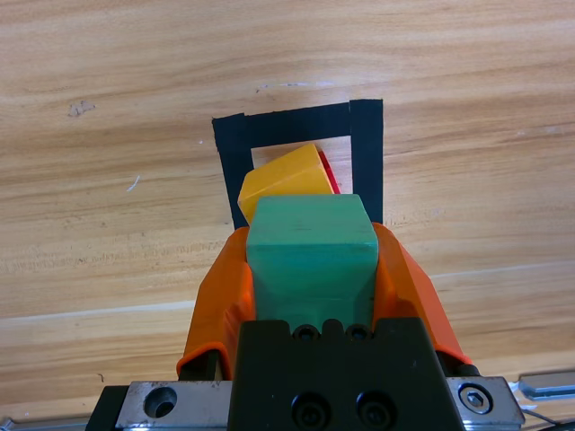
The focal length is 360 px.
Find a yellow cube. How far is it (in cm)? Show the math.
Location: (298, 172)
Endpoints: (238, 198), (323, 167)
Size in pixels = √((323 − 238)² + (198 − 167)²) = 90 px
Actual size ≈ 3.9 cm
Depth = focal length × actual size ÷ size in pixels = 360 × 3.9 ÷ 90 = 15.6 cm
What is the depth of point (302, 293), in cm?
11.7
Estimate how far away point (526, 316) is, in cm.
27.9
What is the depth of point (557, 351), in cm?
29.5
